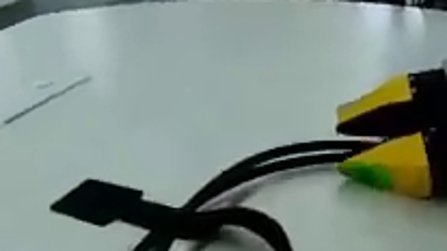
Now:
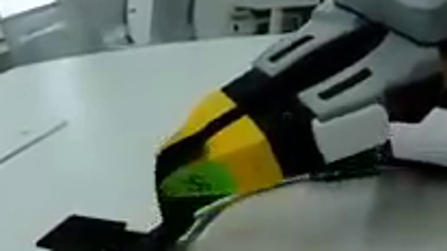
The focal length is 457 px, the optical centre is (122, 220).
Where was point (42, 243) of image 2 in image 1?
[56, 207]
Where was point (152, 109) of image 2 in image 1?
[179, 69]
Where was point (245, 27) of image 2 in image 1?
out of view
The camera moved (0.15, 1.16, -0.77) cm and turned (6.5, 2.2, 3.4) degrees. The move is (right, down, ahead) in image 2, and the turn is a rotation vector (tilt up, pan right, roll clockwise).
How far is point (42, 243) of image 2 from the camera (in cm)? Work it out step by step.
In image 1: (56, 207)
Lens distortion: small
With the camera's turn undone = (56, 207) rotated by (-6.5, -2.2, -3.4) degrees = (39, 264)
Parallax in y = 264 − 243 = 21 px
Pixels from centre = 264 − 220 = 44 px
Depth = (focal length × move down − pixels from centre × move ahead) / parallax = (457 × 1.16 − 44 × (-0.77)) / 21 = (530.12 − (-33.88)) / 21 = 564 / 21 = 26.9 cm
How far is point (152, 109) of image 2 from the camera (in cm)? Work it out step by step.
In image 1: (179, 69)
Lens distortion: too large to triangulate
Depth ≈ 45.3 cm
